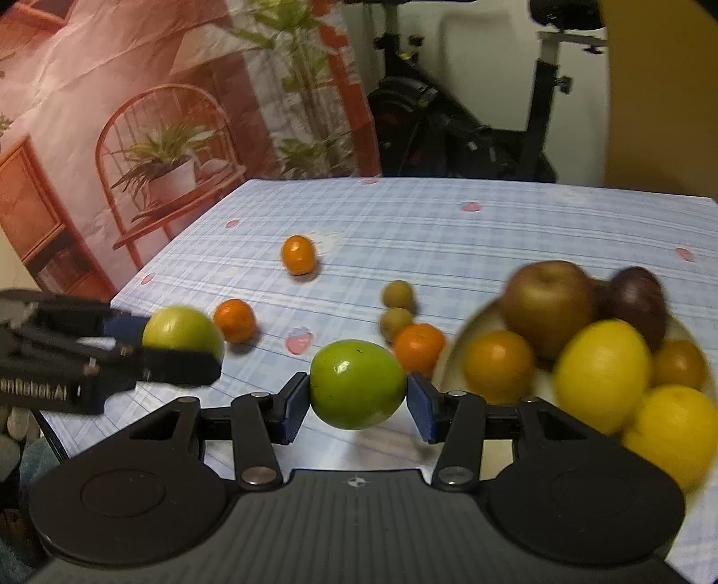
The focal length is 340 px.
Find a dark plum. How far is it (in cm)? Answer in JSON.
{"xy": [637, 301], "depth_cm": 14.7}
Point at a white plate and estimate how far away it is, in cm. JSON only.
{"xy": [453, 346], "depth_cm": 20.4}
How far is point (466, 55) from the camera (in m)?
1.019
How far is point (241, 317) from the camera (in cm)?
27.2
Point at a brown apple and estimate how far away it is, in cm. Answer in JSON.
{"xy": [548, 306], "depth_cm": 16.5}
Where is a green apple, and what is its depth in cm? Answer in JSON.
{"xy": [358, 390], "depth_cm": 12.9}
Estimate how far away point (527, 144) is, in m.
0.827
